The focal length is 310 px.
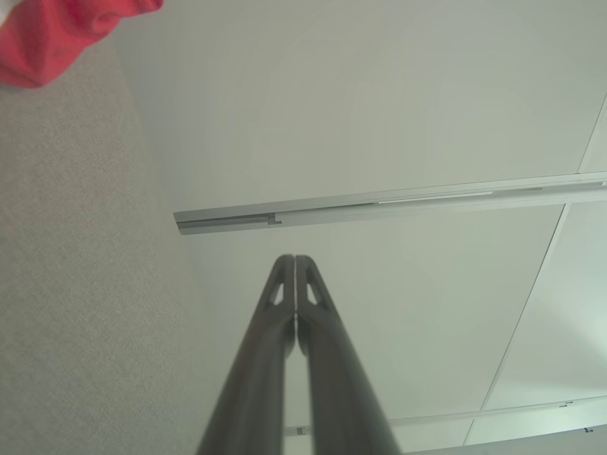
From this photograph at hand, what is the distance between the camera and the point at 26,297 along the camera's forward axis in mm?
171

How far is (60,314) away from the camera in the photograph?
0.19 metres

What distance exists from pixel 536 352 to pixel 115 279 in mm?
1350

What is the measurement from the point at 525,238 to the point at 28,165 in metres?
1.02

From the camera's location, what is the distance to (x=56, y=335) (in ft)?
0.61

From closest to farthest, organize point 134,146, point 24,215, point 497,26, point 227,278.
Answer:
point 24,215 < point 134,146 < point 497,26 < point 227,278

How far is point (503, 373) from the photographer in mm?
1101

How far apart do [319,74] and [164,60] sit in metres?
0.29

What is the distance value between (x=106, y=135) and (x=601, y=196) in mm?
1085

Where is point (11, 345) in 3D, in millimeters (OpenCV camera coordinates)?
(-159, 64, 157)

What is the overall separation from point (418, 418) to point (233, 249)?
3.374 ft

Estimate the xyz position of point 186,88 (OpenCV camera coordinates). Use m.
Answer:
(-0.224, -0.269, 0.604)

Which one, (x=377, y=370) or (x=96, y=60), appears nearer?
(x=96, y=60)

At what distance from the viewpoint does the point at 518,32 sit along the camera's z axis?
1.963ft

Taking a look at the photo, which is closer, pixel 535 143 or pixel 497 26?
pixel 497 26

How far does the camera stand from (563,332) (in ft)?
3.38

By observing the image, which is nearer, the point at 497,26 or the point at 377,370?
the point at 497,26

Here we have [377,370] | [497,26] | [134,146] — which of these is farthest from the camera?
[377,370]

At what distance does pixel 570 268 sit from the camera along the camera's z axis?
35.48 inches

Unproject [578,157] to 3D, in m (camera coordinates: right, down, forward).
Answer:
(0.664, -0.171, 0.732)

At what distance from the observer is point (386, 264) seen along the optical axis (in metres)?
0.85

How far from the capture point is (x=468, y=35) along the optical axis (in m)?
0.60

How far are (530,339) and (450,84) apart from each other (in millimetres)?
922
